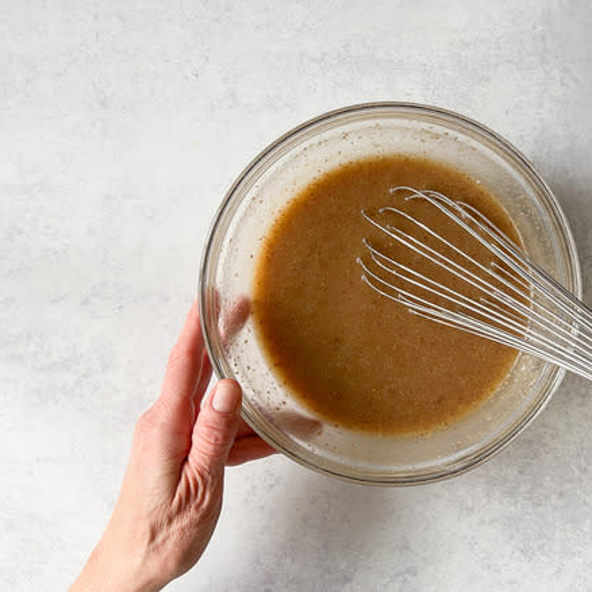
How far off is the glass bowl seen at <262, 214> from the whisk seen at <504, 296>, in millimetres? A rough figure will do. -> 137
From this vantage point, how far off is the bowl rim, in millimetres? A rough figure will do. -> 482
Find the real distance, not the image one, between the surface at <315, 380> and the bowl rim seen at <230, 210>. Use millimetres. A rough figure will do. -> 96
Tell me the distance between the surface at <410, 264> and the surface at <398, 53>. Use millimetres. A rough figure will do. -> 119
How far away does the glass bowl seen at <262, 214> sit from the point where this was shot, in millimetres? A rough figure will do. -> 505
How far is the whisk seen at <504, 296> from where the picture was taken, in millimetres? A rough figure will do. -> 458
Depth estimate for the surface at <315, 380>, please. Use millimetres. A rough figure will do. -> 490
